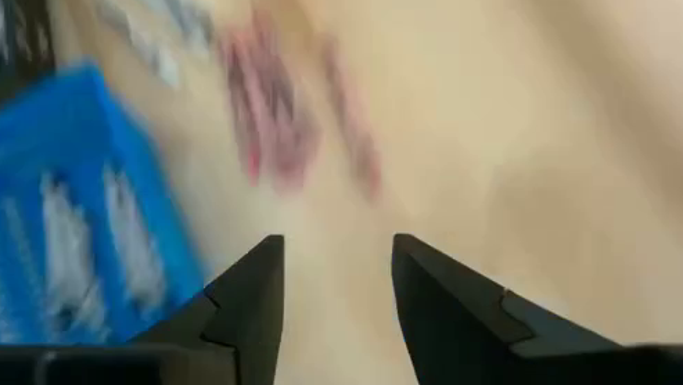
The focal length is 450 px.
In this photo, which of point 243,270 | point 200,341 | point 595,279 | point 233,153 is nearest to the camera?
point 200,341

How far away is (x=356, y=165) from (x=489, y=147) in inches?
2.68

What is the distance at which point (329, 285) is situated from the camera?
0.24 meters

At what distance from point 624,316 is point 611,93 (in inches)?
4.21

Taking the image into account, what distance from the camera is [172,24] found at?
263mm

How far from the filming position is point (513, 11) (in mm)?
241

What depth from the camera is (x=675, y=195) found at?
22.4 cm

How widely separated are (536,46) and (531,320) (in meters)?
0.21

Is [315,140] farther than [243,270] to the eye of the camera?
Yes

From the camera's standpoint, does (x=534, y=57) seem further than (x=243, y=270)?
Yes

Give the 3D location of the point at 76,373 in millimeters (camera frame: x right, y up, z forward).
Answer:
(-21, -14, 33)

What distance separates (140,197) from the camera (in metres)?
0.19

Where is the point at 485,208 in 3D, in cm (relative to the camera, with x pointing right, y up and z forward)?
(7.1, -0.8, 23.3)

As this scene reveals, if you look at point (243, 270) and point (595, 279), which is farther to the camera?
point (595, 279)

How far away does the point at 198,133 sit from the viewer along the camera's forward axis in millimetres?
254

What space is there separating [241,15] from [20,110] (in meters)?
0.13

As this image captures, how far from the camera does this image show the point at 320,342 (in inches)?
9.24

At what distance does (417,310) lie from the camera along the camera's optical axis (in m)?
0.09

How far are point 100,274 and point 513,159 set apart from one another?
23.4cm

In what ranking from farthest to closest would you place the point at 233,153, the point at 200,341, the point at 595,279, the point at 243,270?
the point at 233,153 > the point at 595,279 > the point at 243,270 > the point at 200,341

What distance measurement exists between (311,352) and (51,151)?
0.19 m

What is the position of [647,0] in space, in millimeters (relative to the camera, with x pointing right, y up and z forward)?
(153, 96, 234)

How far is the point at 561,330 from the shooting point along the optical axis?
6.6 cm
